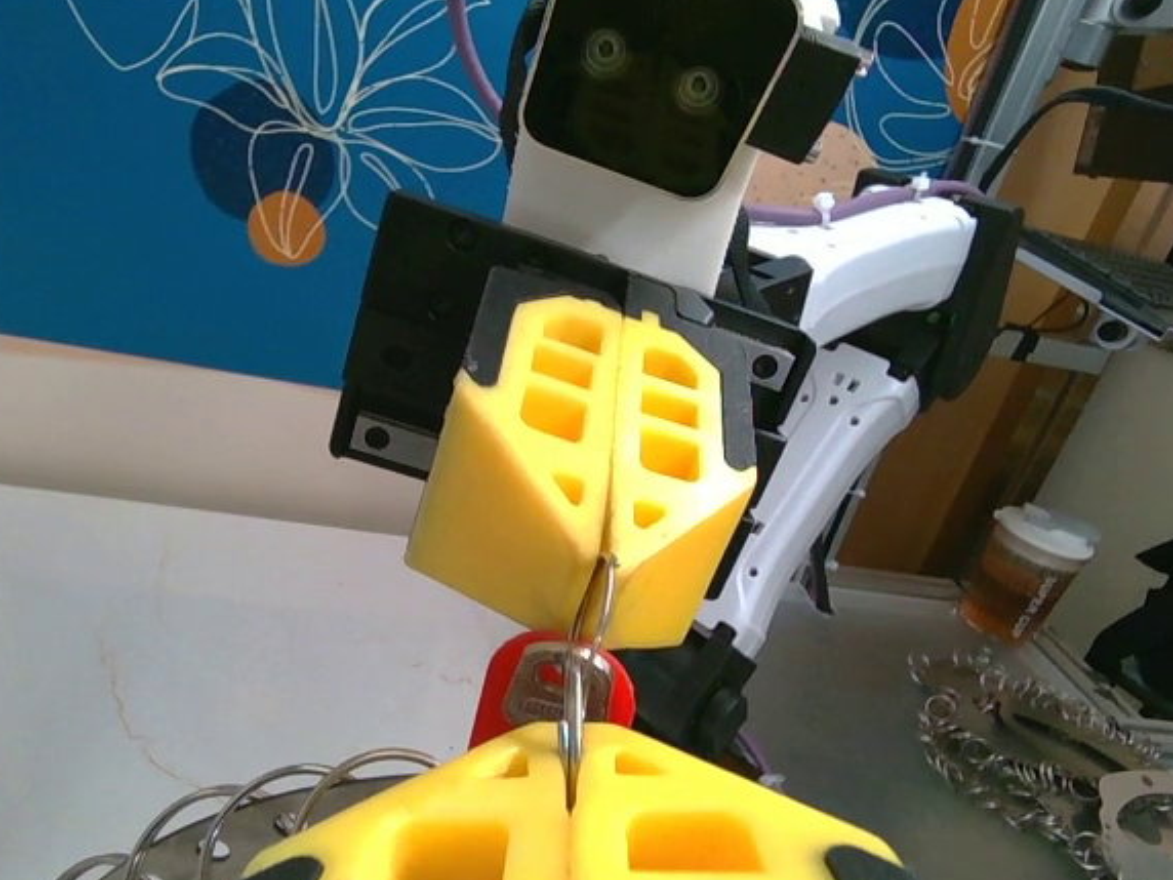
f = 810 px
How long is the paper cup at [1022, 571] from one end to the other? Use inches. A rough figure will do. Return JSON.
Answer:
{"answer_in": 6}
